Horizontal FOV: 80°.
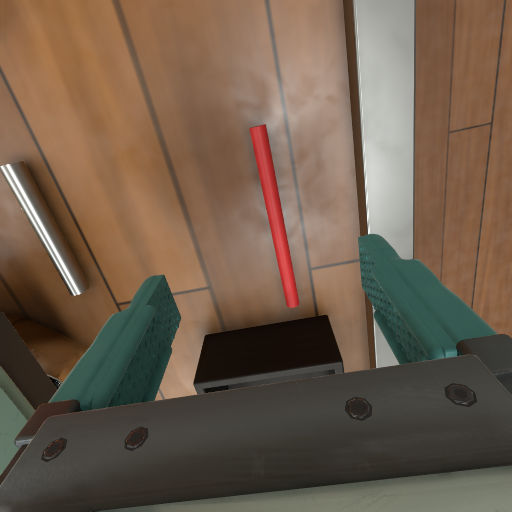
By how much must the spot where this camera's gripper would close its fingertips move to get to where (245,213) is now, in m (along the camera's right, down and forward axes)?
(-0.012, -0.046, 0.090)

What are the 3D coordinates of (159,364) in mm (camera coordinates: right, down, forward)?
(-40, 45, 127)

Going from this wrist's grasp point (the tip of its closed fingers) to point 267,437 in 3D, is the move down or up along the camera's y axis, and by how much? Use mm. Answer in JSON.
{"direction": "down", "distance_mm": 20}

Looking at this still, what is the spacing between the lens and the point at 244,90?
0.674ft

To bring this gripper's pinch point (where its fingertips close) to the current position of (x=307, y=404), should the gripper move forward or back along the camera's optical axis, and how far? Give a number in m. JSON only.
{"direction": "back", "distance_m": 0.095}

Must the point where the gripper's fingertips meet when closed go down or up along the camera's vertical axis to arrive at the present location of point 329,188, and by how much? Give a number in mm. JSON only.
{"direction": "up", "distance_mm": 64}

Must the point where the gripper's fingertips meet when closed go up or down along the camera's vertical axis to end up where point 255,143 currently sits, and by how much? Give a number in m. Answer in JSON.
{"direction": "up", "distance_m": 0.090}

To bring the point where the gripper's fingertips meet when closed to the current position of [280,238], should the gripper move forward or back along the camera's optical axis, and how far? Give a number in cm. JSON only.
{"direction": "forward", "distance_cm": 8.6}

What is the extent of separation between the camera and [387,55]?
0.179 meters

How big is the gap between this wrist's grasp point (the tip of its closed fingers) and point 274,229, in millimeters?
91

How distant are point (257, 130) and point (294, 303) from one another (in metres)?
0.144

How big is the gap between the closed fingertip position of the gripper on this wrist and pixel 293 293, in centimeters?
11.4

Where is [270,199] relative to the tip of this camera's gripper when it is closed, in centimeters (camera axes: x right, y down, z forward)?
(0.7, -5.4, 7.3)

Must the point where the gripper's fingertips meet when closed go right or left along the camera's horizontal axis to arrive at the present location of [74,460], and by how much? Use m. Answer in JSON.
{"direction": "left", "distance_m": 0.039}

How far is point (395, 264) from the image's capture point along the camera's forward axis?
0.112 meters

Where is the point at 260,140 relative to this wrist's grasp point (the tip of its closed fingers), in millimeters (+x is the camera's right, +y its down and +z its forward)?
(-1, -91, 55)

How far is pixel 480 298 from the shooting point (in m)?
1.242

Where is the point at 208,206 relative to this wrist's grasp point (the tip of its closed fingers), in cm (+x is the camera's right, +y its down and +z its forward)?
(-4.1, -5.1, 8.8)
